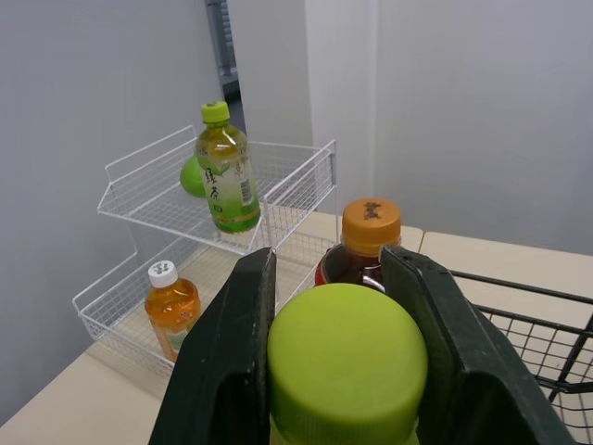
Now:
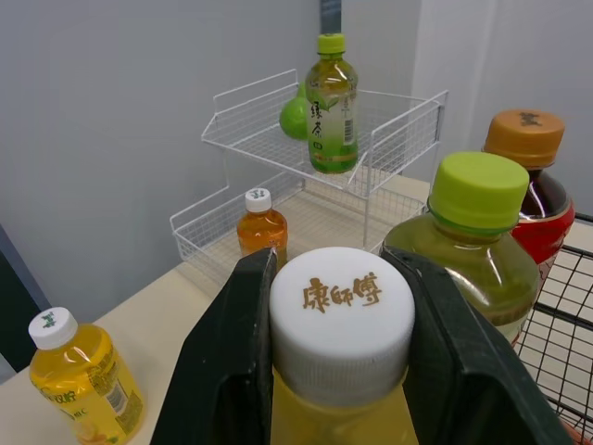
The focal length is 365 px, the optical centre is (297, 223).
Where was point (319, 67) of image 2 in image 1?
[207, 134]
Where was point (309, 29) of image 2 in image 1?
[204, 81]
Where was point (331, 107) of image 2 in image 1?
[224, 172]
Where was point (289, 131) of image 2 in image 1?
[191, 190]
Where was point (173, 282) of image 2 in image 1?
[84, 370]
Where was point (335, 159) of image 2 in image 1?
[237, 220]
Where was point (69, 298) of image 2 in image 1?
out of view
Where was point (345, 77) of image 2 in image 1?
[234, 142]
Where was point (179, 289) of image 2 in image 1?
[91, 377]
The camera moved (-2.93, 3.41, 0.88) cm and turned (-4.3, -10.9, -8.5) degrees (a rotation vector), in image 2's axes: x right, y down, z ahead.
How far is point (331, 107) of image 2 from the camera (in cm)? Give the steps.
Same point in image 1: (224, 172)
Lens distortion: small
Corrected for the turn = (224, 172) rotated by (4.3, 10.9, 8.5) degrees = (304, 140)
Shift in y = 140 - 107 = 33 px
Pixels from centre = 140 - 223 = -83 px
Depth = (focal length * move down - pixels from centre * move ahead) / shift = (365 * 3.41 - (-83) * 0.88) / 33 = (1244.65 - (-73.04)) / 33 = 1317.69 / 33 = 39.9 cm
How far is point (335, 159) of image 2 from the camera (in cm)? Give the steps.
Same point in image 1: (237, 220)
Lens distortion: small
Corrected for the turn = (237, 220) rotated by (4.3, 10.9, 8.5) degrees = (310, 189)
Shift in y = 189 - 159 = 30 px
Pixels from centre = 189 - 223 = -34 px
Depth = (focal length * move down - pixels from centre * move ahead) / shift = (365 * 3.41 - (-34) * 0.88) / 30 = (1244.65 - (-29.92)) / 30 = 1274.57 / 30 = 42.5 cm
